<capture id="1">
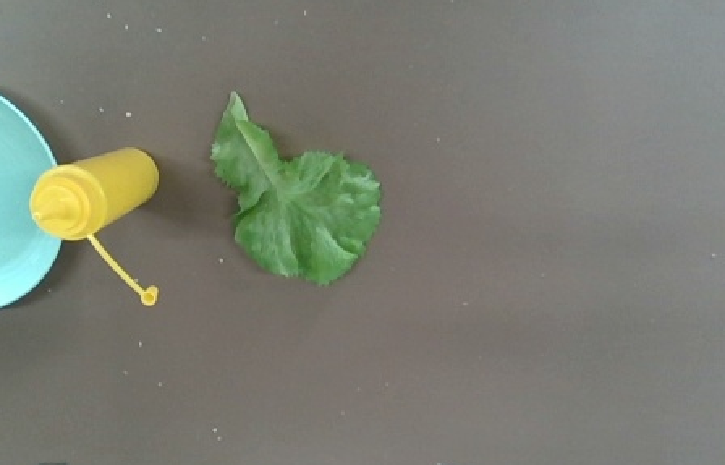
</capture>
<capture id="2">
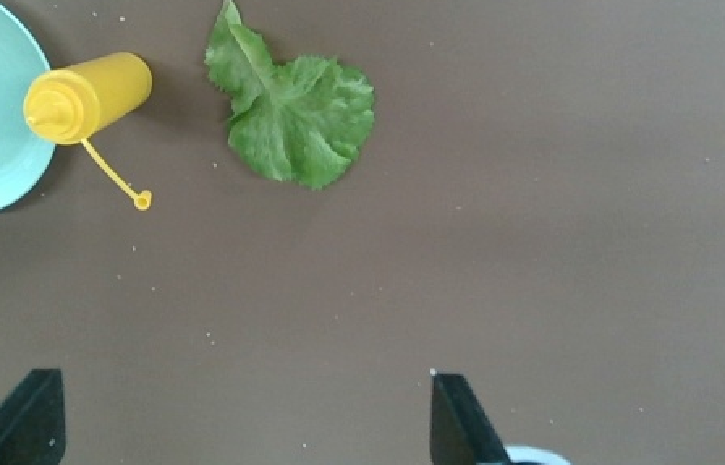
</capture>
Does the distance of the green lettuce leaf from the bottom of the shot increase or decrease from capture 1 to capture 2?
Increase.
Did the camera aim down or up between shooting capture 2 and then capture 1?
Up.
